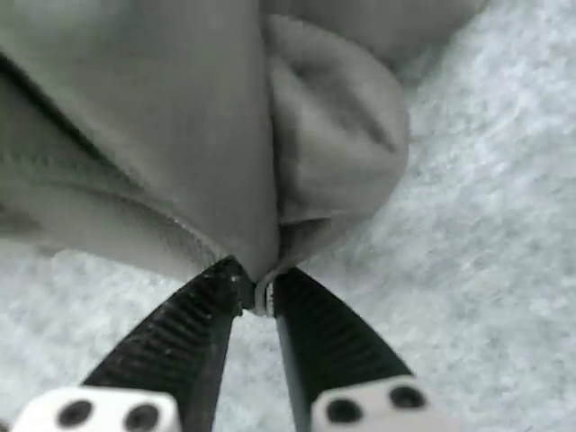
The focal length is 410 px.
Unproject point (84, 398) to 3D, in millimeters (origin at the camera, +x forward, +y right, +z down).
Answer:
(75, -36, 34)

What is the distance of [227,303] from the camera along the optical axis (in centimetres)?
11.0

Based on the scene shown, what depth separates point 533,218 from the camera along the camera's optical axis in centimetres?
12.5

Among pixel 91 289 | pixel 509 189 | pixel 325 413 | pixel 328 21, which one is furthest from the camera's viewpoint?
pixel 91 289

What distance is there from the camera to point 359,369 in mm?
86

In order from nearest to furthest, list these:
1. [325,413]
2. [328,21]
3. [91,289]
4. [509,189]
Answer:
[325,413], [328,21], [509,189], [91,289]

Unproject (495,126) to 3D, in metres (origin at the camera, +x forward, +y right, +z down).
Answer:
(0.112, 0.058, -0.023)

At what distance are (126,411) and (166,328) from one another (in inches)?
1.05

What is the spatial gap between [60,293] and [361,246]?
118 millimetres

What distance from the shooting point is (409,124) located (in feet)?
0.369

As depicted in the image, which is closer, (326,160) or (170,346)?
(170,346)

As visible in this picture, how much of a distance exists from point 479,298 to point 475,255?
0.019 metres

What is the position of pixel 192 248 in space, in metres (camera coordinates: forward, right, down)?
(0.140, -0.031, 0.013)

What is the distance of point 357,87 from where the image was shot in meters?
0.106

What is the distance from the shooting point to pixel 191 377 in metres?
0.084

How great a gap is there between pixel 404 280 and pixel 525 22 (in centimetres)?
8.3

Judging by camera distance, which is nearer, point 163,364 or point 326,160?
point 163,364

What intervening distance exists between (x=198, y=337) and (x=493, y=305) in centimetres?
10.5

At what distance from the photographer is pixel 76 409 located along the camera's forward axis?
0.243 ft

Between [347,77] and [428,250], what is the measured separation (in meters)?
0.064

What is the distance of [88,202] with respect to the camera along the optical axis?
0.134 m

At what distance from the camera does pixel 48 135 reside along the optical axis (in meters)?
0.125
